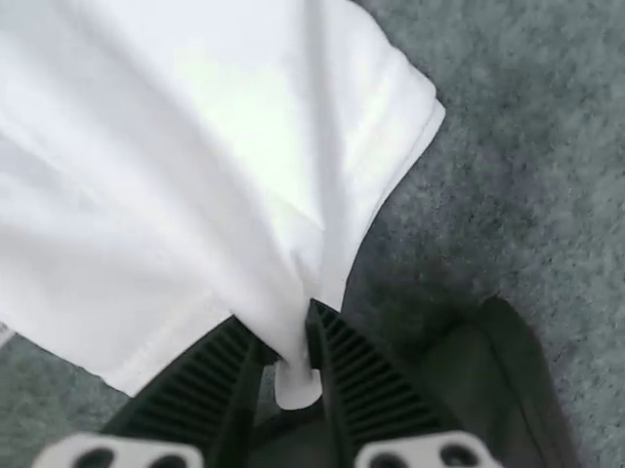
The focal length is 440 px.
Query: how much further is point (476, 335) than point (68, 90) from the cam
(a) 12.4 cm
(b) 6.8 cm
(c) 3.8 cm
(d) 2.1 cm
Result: c
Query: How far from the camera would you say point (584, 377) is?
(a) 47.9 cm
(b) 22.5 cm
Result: b
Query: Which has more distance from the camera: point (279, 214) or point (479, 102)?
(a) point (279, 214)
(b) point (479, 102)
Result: b
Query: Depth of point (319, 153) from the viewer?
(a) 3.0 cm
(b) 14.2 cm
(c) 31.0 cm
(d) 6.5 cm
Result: b
